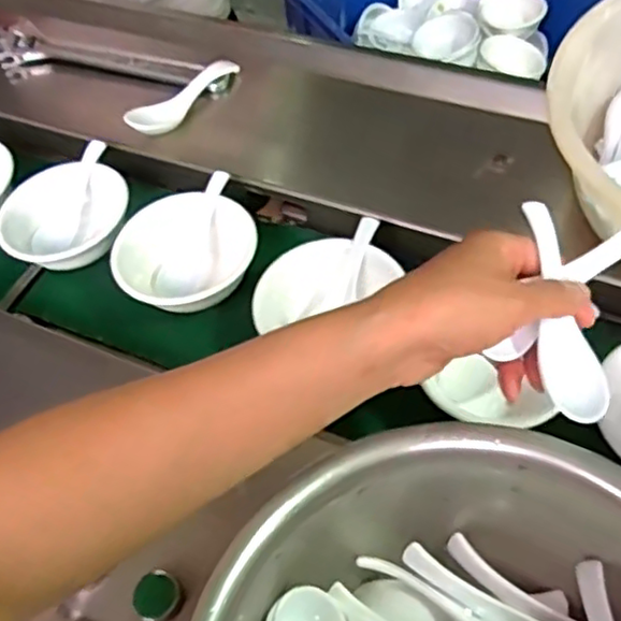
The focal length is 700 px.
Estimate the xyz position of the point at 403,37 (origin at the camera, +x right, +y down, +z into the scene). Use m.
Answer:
(0.167, -0.489, 1.259)

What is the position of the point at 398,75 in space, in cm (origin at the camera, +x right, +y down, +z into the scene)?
(8.7, -23.3, 69.7)

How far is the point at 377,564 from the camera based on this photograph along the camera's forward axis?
1.250 ft

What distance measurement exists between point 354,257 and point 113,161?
0.823 feet

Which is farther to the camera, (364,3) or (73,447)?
(364,3)

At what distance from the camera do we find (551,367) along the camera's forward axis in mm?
353

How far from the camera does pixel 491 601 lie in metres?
0.36

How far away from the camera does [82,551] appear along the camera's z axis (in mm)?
282

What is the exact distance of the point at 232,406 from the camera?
0.972 ft

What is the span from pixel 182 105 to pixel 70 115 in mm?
161

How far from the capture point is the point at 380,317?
0.31 meters

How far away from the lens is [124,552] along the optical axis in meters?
0.30

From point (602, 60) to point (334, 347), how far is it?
367 millimetres

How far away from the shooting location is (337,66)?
696 mm

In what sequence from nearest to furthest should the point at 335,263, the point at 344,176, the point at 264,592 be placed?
the point at 264,592
the point at 335,263
the point at 344,176

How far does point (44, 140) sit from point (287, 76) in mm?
261

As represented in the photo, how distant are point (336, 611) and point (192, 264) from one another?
325mm

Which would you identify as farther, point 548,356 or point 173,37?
point 173,37

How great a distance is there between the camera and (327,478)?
349 millimetres

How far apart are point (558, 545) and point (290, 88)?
1.692 feet

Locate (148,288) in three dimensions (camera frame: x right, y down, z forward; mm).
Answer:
(-134, -18, 586)

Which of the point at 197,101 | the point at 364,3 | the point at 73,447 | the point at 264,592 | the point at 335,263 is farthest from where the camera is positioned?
the point at 364,3
